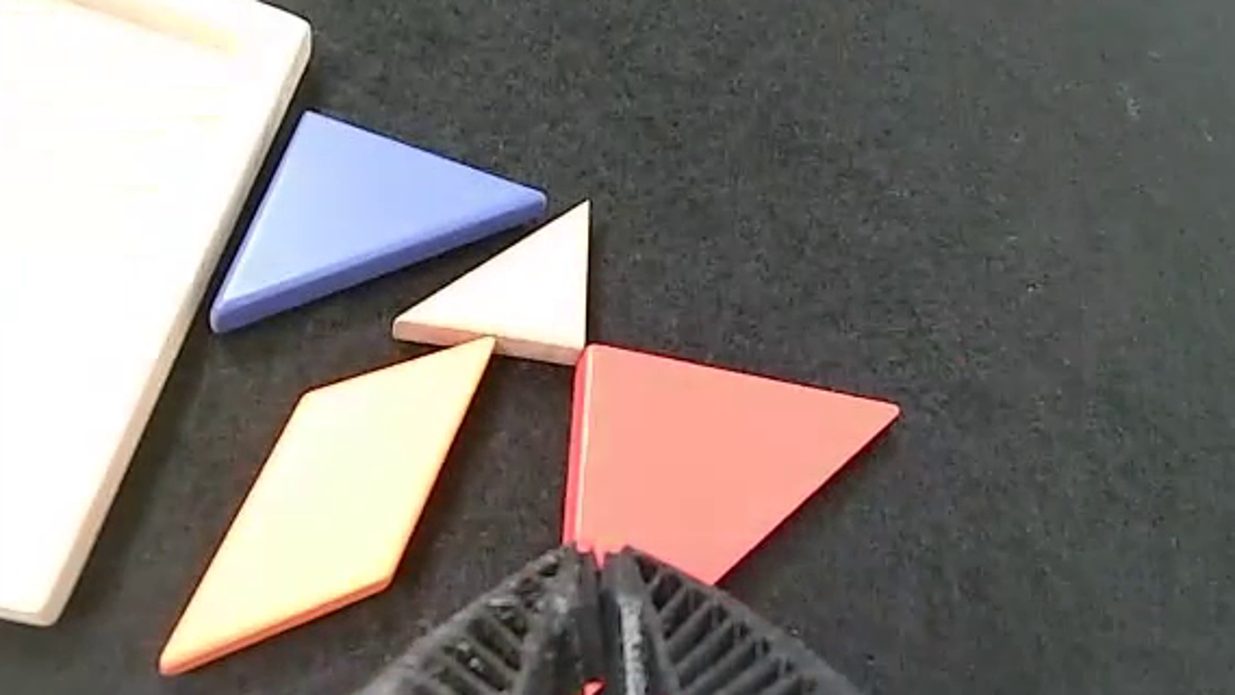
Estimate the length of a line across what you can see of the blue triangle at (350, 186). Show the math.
Physical span ≈ 3.2 cm
Edge pixels: (325, 116), (383, 275)
Apparent span = sqrt((383 - 325)^2 + (275 - 116)^2) = 169 px
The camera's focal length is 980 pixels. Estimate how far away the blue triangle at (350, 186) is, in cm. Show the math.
Distance from the camera = focal length * physical span / apparent span = 980 * 3.2 / 169 = 18.6 cm
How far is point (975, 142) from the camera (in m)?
0.25
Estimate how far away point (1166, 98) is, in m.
0.28
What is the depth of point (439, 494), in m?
0.17
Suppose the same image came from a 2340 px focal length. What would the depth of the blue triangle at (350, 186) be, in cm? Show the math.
Distance from the camera = focal length * physical span / apparent span = 2340 * 3.2 / 169 = 44.3 cm
